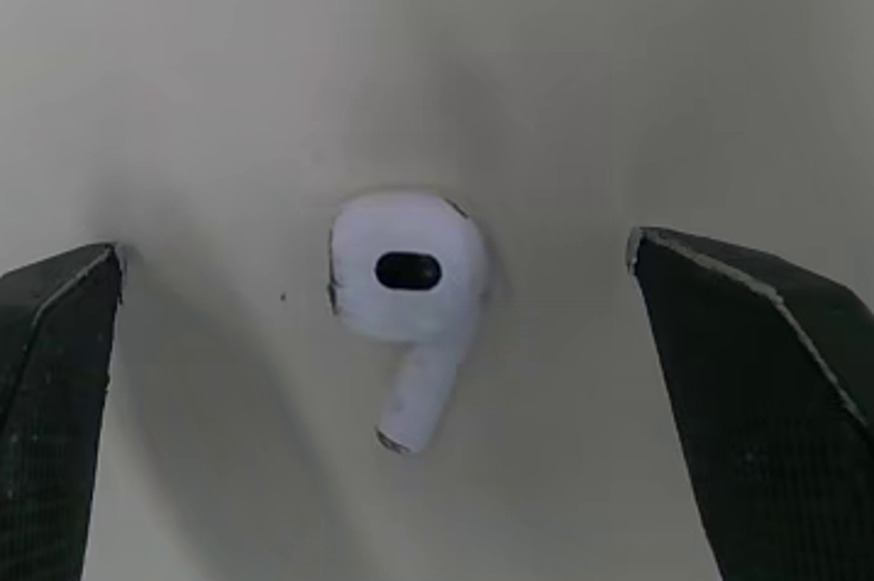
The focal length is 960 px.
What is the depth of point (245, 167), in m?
0.102
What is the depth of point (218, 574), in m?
0.119
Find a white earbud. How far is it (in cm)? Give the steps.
Pixel: (411, 264)
Edges: (345, 323), (477, 323)
Span in the image = 477 - 345 = 132 px
True span ≈ 1.4 cm
Depth = focal length × true span / span in the image = 960 × 1.4 / 132 = 10.2 cm
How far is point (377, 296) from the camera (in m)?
0.102
